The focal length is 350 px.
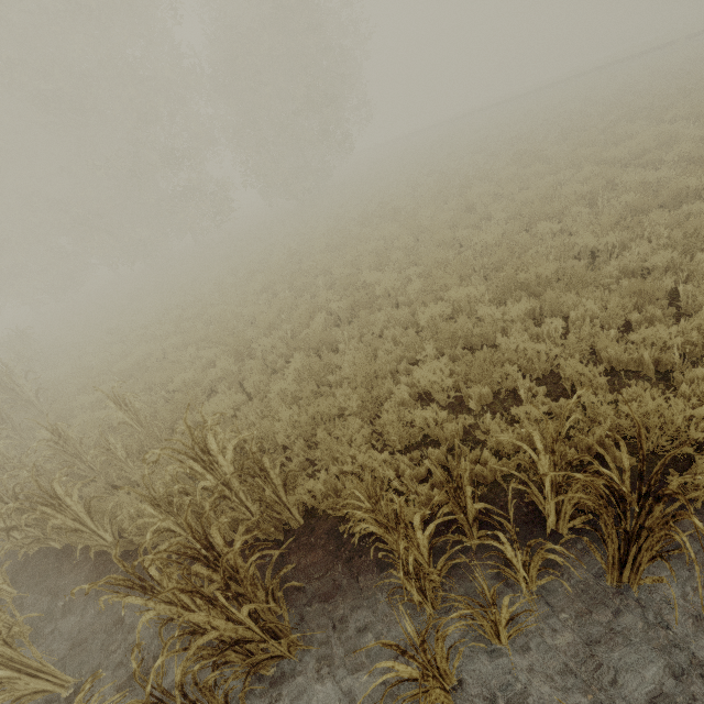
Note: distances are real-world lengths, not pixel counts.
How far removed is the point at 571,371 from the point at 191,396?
7.16 m

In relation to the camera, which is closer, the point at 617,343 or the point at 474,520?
the point at 474,520

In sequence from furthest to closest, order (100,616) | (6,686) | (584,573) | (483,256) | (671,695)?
(483,256), (100,616), (6,686), (584,573), (671,695)

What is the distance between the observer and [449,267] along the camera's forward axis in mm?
7949

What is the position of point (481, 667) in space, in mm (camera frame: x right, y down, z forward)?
(1074, 2619, 2926)

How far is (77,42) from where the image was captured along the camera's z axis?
54.7 ft

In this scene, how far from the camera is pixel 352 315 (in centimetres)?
859

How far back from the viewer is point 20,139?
20.3 metres

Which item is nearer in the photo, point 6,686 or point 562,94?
point 6,686

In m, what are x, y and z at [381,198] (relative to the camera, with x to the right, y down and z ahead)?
(1.48, -7.79, 17.88)

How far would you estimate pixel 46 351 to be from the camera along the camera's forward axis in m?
15.3

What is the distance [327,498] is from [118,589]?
10.3 ft

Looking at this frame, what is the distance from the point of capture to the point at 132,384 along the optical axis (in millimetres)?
9148

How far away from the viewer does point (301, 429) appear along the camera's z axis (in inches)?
217

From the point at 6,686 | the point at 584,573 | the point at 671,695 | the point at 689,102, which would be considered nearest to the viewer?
the point at 671,695

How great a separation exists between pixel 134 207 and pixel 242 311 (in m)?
17.2

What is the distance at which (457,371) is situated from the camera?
5500 millimetres

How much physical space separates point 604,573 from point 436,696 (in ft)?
6.31

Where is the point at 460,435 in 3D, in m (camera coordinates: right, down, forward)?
(1.45, 1.11, 4.70)

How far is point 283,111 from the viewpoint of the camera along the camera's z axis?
21.7 metres

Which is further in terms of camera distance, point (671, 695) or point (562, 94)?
point (562, 94)

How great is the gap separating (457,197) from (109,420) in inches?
539
